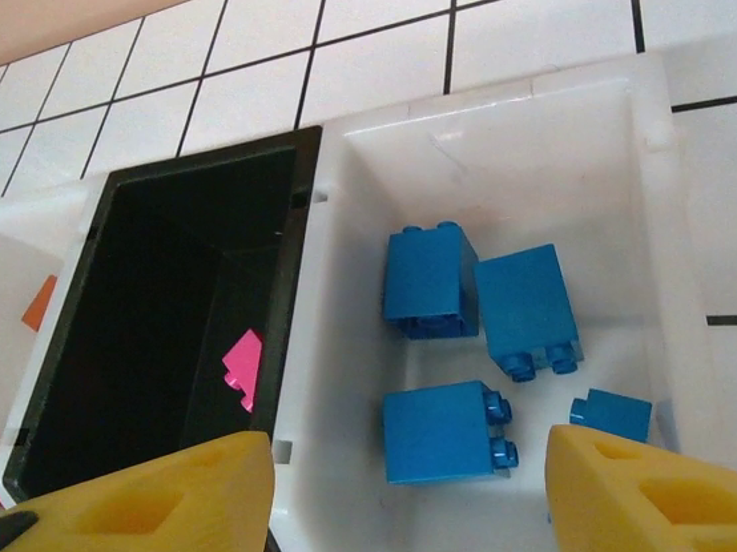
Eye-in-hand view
**Question:** Direction in the image for moving the white bin @ (562, 158) to the blue lego @ (443, 431)? Answer up or down.
**Answer:** down

**Question:** left or right: which way must the white bin @ (562, 158) shift to be centred horizontally in the frame?
**Answer:** left

**Question:** With fingers that open to 7.1cm, is the blue lego @ (443, 431) narrow enough for the gripper to close around it? Write 1 for yes and 0 for no.
**Answer:** 1

